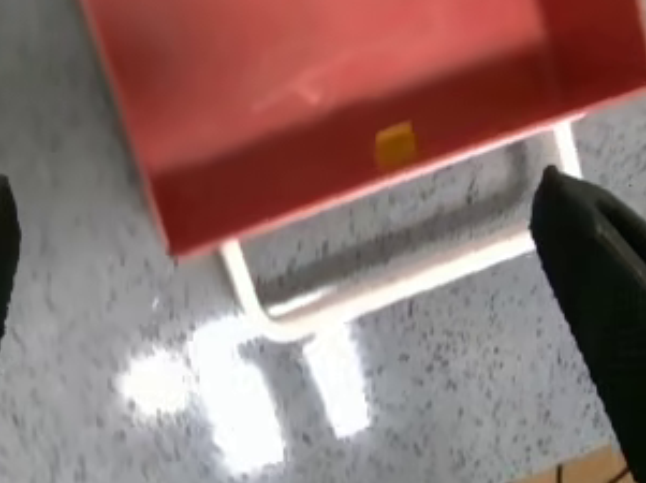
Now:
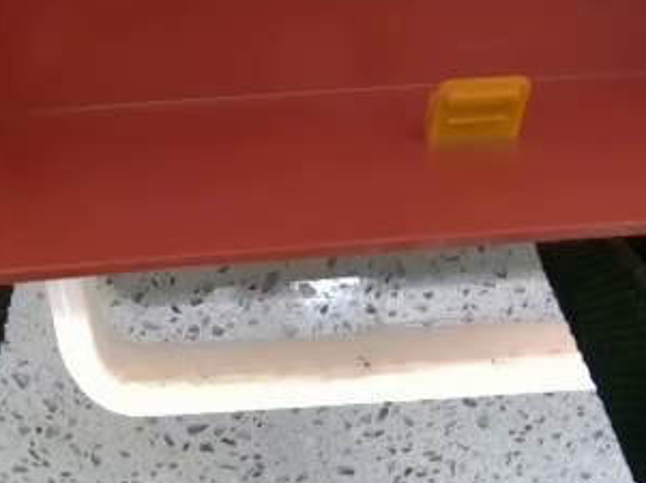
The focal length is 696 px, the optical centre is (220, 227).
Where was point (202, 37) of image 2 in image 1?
[258, 130]
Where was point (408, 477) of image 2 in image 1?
[440, 351]
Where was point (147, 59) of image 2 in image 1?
[235, 147]
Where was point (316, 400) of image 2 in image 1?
[370, 307]
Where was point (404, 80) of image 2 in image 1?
[356, 124]
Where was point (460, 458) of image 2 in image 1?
[464, 329]
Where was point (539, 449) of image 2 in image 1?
[505, 310]
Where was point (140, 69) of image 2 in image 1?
[234, 153]
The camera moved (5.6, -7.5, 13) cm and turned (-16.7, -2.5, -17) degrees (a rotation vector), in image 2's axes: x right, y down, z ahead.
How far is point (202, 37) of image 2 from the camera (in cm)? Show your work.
In image 1: (258, 130)
Lens distortion: small
With the camera's turn undone = (258, 130) rotated by (16.7, 2.5, 17) degrees = (354, -68)
Parallax in x = 354 − 202 = 152 px
Pixels from centre = 354 − 220 = 134 px
Depth = (focal length × move right − pixels from centre × move ahead) ÷ parallax = (696 × 5.6 − 134 × 13) ÷ 152 = (3897.6 − 1742) ÷ 152 = 2155.6 ÷ 152 = 14.2 cm
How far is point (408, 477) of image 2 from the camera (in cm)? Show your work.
In image 1: (440, 351)
Lens distortion: small
With the camera's turn undone = (440, 351) rotated by (16.7, 2.5, 17) degrees = (452, 213)
Parallax in y = 213 − 477 = -264 px
Pixels from centre = 213 − 227 = -14 px
Depth = (focal length × move down − pixels from centre × move ahead) ÷ parallax = (696 × (-7.5) − (-14) × 13) ÷ (-264) = (-5220 − (-182)) ÷ (-264) = -5038 ÷ (-264) = 19.1 cm
